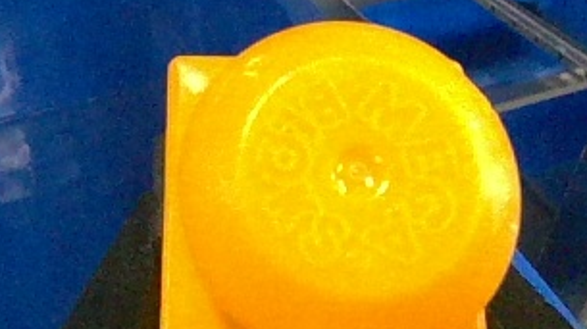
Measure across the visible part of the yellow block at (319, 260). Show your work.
Physical size ≈ 2.9 cm
Edges: (164, 255), (506, 267)
Apparent size = √((506 − 164)² + (267 − 255)²) = 342 px
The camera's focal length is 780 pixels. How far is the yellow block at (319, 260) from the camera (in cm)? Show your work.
Distance from the camera = focal length × physical size / apparent size = 780 × 2.9 / 342 = 6.6 cm
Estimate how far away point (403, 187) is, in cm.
6.4
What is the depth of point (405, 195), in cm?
6.4
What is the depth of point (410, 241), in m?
0.06
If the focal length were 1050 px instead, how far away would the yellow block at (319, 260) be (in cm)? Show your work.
Distance from the camera = focal length × physical size / apparent size = 1050 × 2.9 / 342 = 8.9 cm
